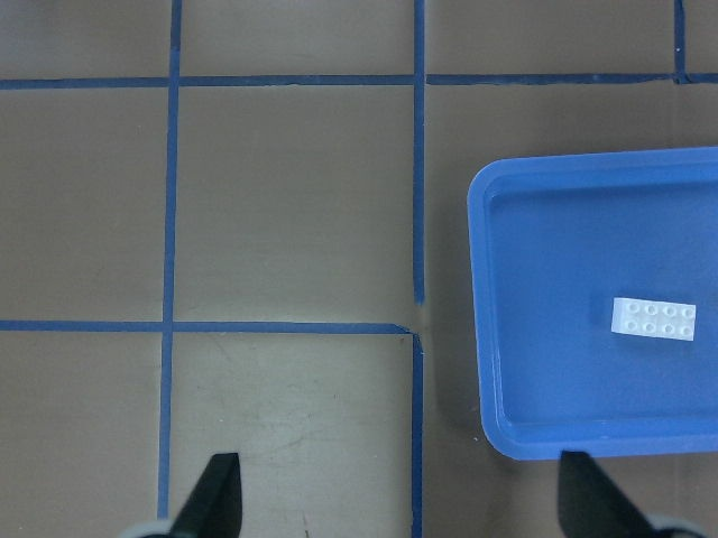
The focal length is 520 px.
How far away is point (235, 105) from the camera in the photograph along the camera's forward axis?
1.674 feet

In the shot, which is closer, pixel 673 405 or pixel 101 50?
pixel 673 405

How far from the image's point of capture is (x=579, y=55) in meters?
0.50

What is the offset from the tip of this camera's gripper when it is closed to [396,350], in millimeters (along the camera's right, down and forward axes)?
(20, 18, 334)

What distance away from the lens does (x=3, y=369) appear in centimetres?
51.0

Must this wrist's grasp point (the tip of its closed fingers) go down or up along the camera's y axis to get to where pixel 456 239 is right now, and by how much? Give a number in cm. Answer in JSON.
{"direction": "up", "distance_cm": 8.8}

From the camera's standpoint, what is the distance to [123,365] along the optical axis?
50.5 cm

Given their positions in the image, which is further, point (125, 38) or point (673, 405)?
point (125, 38)

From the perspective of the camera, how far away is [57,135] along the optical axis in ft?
1.70

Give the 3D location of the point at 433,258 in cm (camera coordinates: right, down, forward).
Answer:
(6.8, -1.2, 49.6)

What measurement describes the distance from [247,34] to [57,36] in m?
0.19

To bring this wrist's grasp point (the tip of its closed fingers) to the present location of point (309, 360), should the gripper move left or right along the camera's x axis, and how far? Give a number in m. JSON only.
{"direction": "left", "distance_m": 0.063}

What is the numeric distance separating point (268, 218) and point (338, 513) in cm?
28.9

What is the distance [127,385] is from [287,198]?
23.8 cm

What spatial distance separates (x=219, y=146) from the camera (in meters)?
0.51

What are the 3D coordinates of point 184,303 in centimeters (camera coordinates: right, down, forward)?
(-17.2, 3.1, 50.5)

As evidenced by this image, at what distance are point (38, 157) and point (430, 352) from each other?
0.43 metres

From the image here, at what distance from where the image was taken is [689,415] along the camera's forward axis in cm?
47.8

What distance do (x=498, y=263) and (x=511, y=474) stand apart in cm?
19.7

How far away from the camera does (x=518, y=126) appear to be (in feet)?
1.63

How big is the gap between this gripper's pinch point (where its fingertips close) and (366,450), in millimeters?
350

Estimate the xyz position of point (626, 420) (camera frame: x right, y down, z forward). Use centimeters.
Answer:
(24.4, 13.8, 47.9)

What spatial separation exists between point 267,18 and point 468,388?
16.08 inches

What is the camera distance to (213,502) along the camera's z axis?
0.390 ft
